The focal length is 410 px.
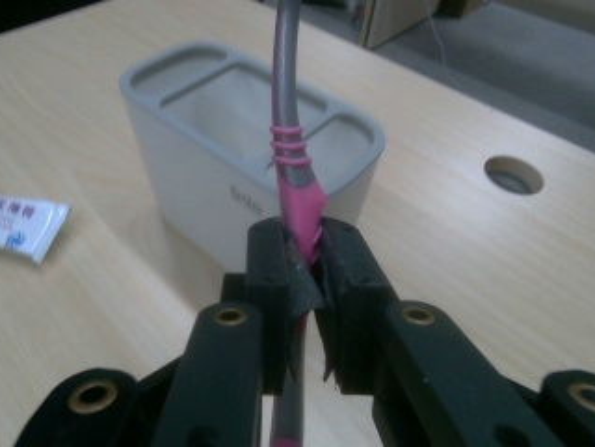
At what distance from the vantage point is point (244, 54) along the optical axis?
0.808ft

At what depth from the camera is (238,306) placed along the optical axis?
0.072 metres

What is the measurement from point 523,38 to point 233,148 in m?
2.101

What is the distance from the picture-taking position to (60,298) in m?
0.255

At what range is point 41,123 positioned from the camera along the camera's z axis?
1.184ft

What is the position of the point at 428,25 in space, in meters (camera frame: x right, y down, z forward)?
(0.605, -0.923, 1.933)

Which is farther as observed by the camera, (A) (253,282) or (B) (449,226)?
(B) (449,226)

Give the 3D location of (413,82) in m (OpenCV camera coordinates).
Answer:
(0.126, -0.154, 0.454)

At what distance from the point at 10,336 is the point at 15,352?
0.013 m

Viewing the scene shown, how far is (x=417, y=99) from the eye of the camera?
0.434m

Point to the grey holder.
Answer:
(240, 157)

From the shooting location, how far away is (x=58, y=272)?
266mm

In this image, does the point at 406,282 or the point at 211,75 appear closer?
the point at 211,75

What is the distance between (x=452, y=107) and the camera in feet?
1.414

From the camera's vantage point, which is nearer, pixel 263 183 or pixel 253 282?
pixel 253 282

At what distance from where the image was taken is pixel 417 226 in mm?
323

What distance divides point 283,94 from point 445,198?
0.883 feet

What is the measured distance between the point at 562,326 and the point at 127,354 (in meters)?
0.281
